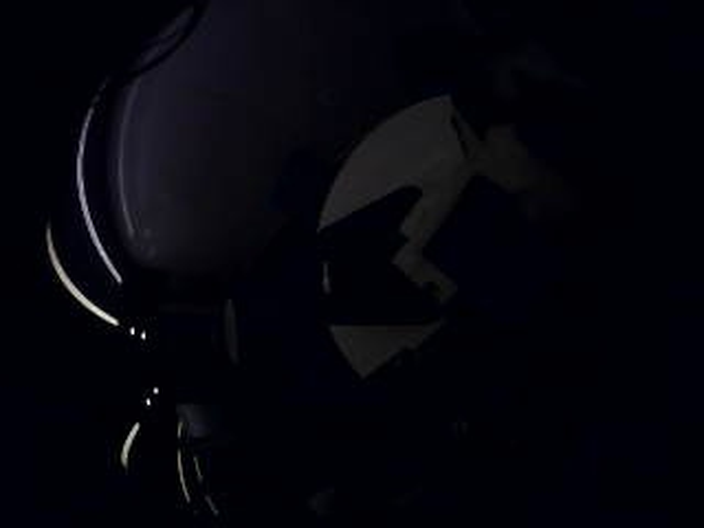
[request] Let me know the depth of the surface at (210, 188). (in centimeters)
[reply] 139.5
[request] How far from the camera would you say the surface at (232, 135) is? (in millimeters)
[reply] 1133
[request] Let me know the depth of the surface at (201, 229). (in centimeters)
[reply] 167.4
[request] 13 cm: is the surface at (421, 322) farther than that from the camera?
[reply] Yes.
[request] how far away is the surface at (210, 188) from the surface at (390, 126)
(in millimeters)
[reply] 1918
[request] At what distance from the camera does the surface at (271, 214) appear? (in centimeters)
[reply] 195.0
